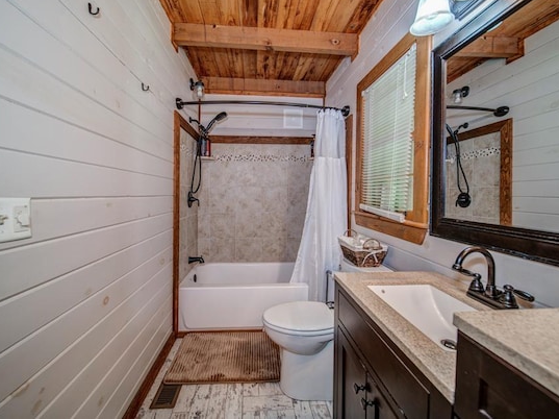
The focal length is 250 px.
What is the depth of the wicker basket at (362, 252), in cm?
161.0
